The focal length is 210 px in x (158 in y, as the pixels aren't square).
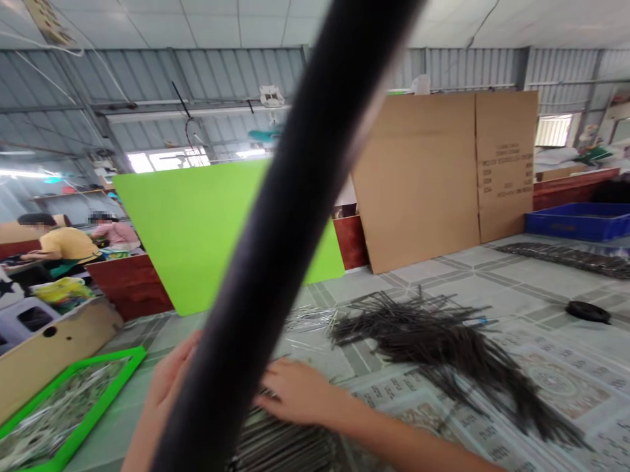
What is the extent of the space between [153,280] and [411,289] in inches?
34.43

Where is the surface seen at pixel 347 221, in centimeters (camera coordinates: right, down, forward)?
(12.5, -7.3, 78.8)

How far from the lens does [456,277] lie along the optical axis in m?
0.713

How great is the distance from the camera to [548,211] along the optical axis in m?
1.036

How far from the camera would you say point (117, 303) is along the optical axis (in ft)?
2.342

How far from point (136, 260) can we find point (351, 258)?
750 mm

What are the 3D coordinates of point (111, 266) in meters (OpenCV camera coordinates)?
(-0.651, 0.128, 0.657)

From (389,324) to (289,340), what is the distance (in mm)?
255

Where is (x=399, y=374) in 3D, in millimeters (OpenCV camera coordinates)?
(161, 349, 388)

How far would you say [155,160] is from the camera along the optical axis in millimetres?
3031

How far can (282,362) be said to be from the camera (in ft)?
1.071

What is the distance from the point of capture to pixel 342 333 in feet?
1.661

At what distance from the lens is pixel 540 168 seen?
4.329m

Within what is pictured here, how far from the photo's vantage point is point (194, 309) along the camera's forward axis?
729mm

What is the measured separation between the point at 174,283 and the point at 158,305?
0.573ft

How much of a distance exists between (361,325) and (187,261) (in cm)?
58.5

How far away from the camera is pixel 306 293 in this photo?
0.742 metres
